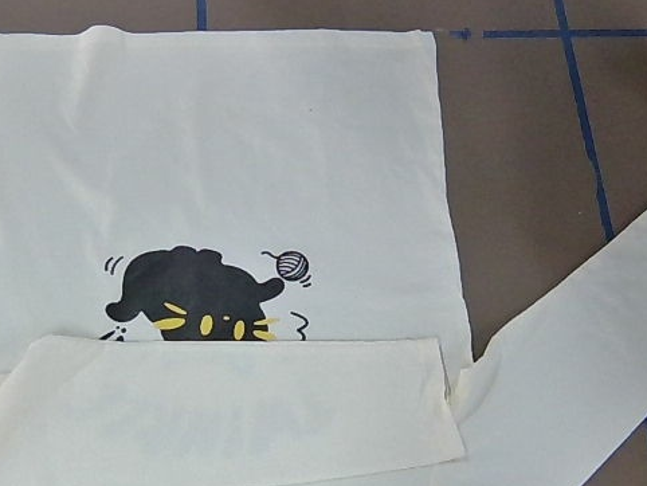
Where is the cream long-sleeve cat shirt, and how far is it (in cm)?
(246, 438), 81.2 cm
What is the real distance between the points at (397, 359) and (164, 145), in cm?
31.7
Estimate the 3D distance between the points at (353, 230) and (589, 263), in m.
0.231
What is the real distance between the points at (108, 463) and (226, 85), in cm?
41.2
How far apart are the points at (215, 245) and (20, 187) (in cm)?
20.3
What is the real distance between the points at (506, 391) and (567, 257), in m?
0.161
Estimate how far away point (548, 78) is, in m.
0.999
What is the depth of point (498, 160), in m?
0.957
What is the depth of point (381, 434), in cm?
81.8
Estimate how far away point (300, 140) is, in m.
0.947
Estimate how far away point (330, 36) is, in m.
1.001
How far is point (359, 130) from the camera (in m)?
0.960
